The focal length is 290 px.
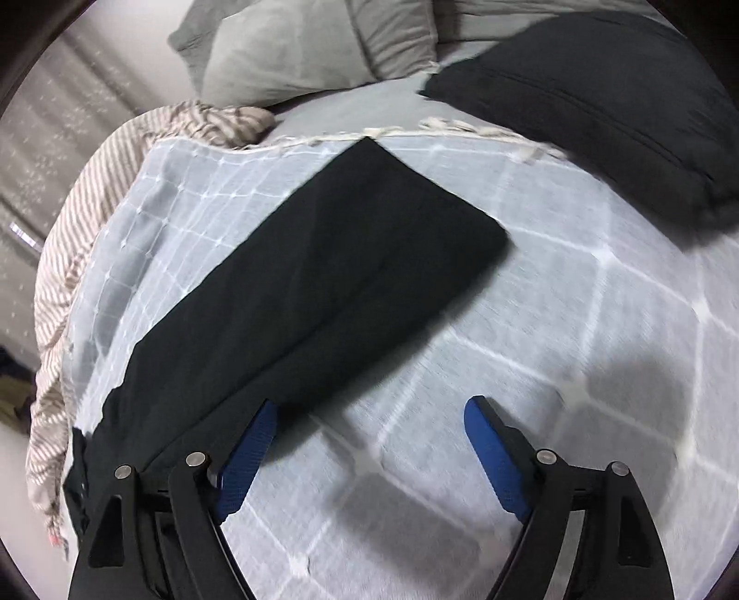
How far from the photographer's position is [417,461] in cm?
11.0

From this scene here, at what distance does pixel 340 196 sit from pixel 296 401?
142mm

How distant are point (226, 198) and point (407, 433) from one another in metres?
0.396

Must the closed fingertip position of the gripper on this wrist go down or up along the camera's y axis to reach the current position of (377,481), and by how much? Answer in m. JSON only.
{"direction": "down", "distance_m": 0.033}

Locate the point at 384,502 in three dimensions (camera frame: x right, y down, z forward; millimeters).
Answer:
(6, 77, 106)

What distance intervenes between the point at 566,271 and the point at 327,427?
0.463 feet

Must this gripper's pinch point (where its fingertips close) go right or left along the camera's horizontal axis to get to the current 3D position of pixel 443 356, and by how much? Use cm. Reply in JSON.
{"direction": "right", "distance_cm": 3.2}

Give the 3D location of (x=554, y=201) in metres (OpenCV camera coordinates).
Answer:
(0.108, -0.072, 0.131)

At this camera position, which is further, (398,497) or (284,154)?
(284,154)

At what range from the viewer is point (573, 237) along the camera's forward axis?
0.118 metres

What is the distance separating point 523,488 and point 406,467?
0.199ft

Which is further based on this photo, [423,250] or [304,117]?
[304,117]

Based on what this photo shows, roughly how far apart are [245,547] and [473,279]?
19.9 cm

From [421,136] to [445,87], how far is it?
0.351ft

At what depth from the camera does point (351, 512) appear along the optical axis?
0.109 m

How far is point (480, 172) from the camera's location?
16.4 centimetres

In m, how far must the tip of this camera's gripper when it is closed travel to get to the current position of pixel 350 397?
0.013

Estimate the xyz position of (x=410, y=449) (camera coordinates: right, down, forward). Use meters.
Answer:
(0.017, 0.054, 0.114)

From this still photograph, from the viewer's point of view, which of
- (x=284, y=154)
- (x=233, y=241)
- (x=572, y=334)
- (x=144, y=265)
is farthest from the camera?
(x=144, y=265)

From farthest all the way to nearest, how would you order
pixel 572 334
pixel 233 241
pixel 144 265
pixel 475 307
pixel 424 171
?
pixel 144 265
pixel 233 241
pixel 424 171
pixel 475 307
pixel 572 334

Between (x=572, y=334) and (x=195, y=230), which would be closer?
(x=572, y=334)

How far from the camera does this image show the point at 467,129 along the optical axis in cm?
19.1

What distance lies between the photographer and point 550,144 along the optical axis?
0.148m

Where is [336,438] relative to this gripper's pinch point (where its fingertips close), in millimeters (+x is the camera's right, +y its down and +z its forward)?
(-18, 19, 0)

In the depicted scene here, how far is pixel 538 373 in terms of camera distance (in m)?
0.102

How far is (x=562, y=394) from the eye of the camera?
0.309 ft

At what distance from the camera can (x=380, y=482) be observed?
0.365 ft
